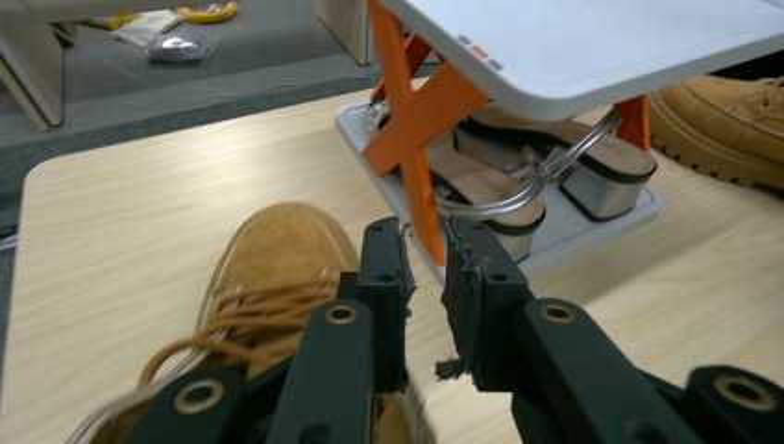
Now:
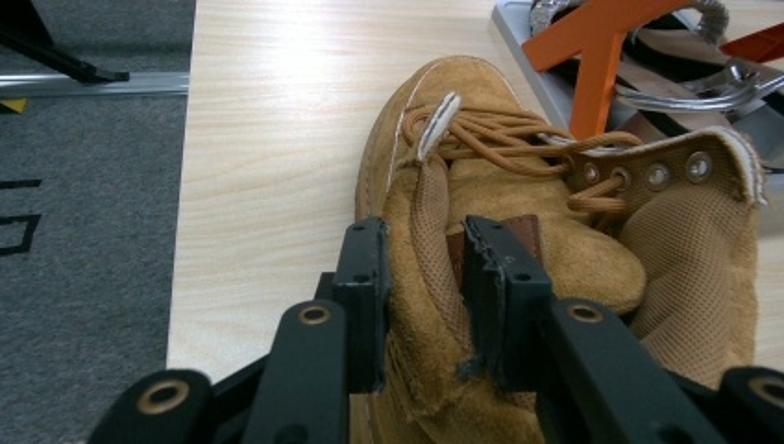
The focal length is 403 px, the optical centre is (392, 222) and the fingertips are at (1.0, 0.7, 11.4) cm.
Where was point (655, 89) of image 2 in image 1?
[474, 184]
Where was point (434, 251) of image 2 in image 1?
out of view
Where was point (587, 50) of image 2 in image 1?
[403, 163]
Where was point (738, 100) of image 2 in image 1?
[530, 195]
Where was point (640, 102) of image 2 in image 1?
[454, 214]
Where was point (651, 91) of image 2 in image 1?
[470, 187]
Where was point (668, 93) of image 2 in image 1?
[485, 186]
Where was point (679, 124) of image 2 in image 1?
[499, 223]
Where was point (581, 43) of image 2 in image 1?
[397, 156]
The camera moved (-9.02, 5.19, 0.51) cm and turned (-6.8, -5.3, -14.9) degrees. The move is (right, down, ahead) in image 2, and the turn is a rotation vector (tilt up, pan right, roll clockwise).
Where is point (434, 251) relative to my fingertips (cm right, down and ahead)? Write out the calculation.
Same point in image 1: out of view, so can't triangulate
Depth ≈ 11.6 cm
Right of the camera = (x − centre x) × depth ÷ focal length = (434 − 392) × 11.6 ÷ 403 = 1.2 cm
Down from the camera = (y − centre y) × depth ÷ focal length = (251 − 222) × 11.6 ÷ 403 = 0.8 cm
From the fingertips = (right, down, depth) − fingertips = (1.2, 0.8, 11.6) − (1.0, 0.7, 11.4) = (0.2, 0.1, 0.2) cm
Between the fingers? yes
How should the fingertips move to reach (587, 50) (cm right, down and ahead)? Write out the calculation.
Same point in image 1: (403, 163)
Lens distortion: small
Corrected for the turn = (403, 163) rotated by (6.8, 5.3, 14.9) degrees = (463, 123)
Parallax in x = 463 − 587 = -124 px
Pixels from centre = 463 − 392 = 71 px
Depth = (focal length × move right − pixels from centre × move ahead) ÷ parallax = (403 × (-9.02) − 71 × 0.51) ÷ (-124) = (-3635.06 − 36.21) ÷ (-124) = -3671.27 ÷ (-124) = 29.6 cm
Right of the camera ≈ 14.5 cm
Down from the camera ≈ -12.8 cm
From the fingertips = (right, down, depth) − fingertips = (14.5, -12.8, 29.6) − (1.0, 0.7, 11.4) = (13.5, -13.5, 18.2) cm
Between the fingers? no
